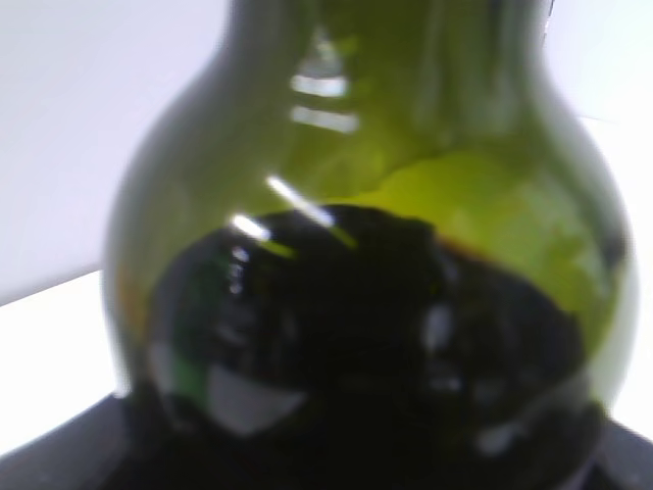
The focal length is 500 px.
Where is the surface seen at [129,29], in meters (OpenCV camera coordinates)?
(-0.117, -0.118, 0.295)

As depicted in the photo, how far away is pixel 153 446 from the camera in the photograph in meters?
0.079

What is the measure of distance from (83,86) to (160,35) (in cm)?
5.7

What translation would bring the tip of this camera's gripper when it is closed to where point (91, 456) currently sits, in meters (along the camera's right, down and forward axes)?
(-0.034, -0.002, -0.052)

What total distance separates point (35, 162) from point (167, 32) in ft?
0.366

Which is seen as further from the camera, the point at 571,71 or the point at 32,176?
the point at 571,71

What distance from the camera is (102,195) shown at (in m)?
0.328

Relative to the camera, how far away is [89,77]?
29.1 centimetres

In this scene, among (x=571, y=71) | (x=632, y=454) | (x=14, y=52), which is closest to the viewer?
(x=632, y=454)

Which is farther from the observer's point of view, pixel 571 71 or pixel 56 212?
pixel 571 71

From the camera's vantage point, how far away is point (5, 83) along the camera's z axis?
0.865 ft

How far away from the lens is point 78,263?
1.098 ft

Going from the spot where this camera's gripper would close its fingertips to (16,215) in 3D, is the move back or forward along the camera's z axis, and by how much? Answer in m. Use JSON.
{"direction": "forward", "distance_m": 0.176}

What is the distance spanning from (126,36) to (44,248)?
140 millimetres

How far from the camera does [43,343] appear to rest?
0.280m

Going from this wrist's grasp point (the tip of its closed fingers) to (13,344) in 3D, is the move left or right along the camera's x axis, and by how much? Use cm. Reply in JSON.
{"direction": "left", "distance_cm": 17.5}

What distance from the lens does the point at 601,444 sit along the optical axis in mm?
73

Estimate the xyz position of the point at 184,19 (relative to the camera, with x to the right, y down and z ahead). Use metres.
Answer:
(-0.092, -0.134, 0.320)

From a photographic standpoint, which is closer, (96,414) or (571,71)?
(96,414)

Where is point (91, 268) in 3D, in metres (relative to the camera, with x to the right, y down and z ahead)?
(-0.162, 0.026, 0.343)

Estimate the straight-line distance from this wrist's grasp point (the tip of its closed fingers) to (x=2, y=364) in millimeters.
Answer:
225

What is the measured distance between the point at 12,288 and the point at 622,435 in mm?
335

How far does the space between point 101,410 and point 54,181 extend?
0.861 ft

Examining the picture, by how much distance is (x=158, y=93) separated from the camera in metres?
0.326

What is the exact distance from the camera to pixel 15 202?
0.292 metres

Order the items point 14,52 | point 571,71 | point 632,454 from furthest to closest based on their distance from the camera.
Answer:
point 571,71 → point 14,52 → point 632,454

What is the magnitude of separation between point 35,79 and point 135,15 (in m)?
0.066
